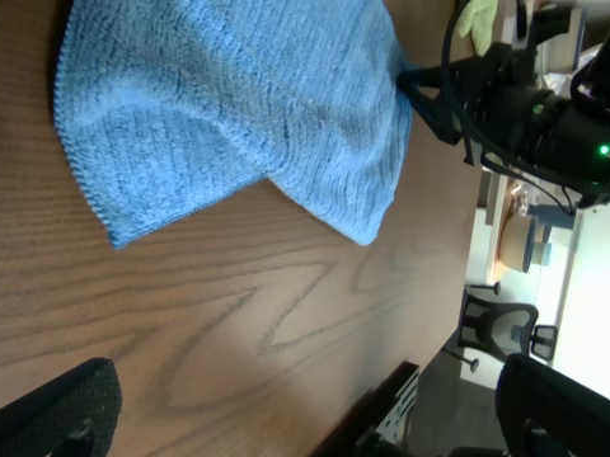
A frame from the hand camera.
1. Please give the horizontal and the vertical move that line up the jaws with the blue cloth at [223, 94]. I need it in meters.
0.041 to the left and 0.040 up
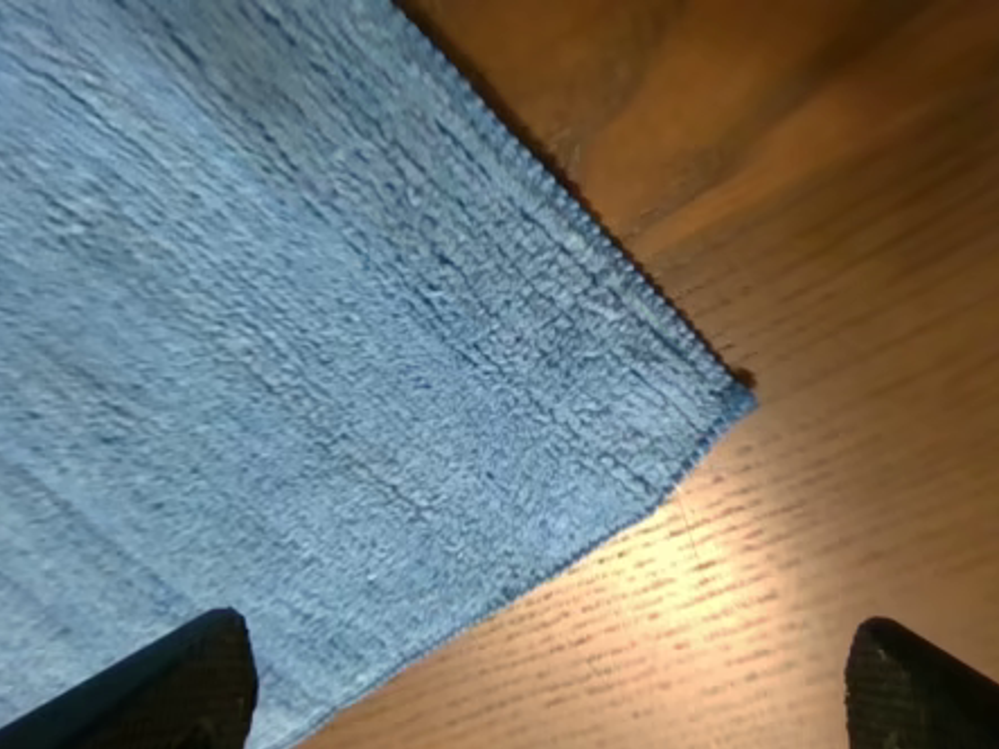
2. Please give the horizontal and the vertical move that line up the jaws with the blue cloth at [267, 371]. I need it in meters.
0.060 to the left and 0.012 up
